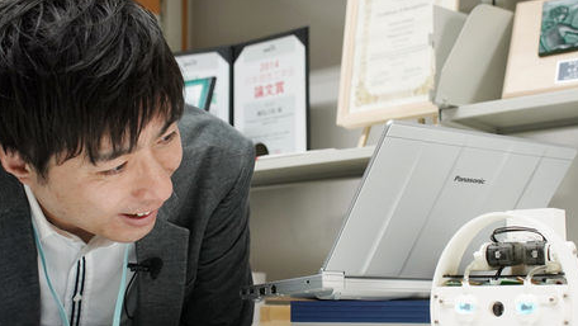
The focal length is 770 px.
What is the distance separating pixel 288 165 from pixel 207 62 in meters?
0.49

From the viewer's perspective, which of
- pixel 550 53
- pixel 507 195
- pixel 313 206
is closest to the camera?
pixel 507 195

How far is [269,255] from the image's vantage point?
203 centimetres

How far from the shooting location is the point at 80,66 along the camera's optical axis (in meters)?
0.87

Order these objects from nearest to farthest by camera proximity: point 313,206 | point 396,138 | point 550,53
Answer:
point 396,138, point 550,53, point 313,206

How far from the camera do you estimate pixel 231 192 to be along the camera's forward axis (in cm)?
119

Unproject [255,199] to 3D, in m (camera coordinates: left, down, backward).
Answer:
(0.09, 0.10, -2.09)

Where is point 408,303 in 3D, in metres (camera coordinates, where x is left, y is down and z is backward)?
(-0.16, 0.18, -0.99)

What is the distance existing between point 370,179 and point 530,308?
0.30 metres

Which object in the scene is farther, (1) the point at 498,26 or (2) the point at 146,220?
(1) the point at 498,26

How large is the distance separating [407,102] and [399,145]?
2.23 ft

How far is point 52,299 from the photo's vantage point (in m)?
1.20

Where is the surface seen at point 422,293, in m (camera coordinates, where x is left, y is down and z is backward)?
(-0.18, 0.18, -1.04)

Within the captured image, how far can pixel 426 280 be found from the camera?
1.05 meters

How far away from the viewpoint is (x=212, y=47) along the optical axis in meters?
2.08

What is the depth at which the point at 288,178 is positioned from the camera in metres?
1.92

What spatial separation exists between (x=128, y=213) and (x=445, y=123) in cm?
70

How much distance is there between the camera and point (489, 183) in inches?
42.4

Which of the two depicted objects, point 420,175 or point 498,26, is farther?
point 498,26

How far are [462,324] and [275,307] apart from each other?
0.67 metres

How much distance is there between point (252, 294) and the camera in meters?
1.07

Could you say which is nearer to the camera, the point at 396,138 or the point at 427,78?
the point at 396,138

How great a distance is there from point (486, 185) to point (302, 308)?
0.31 meters
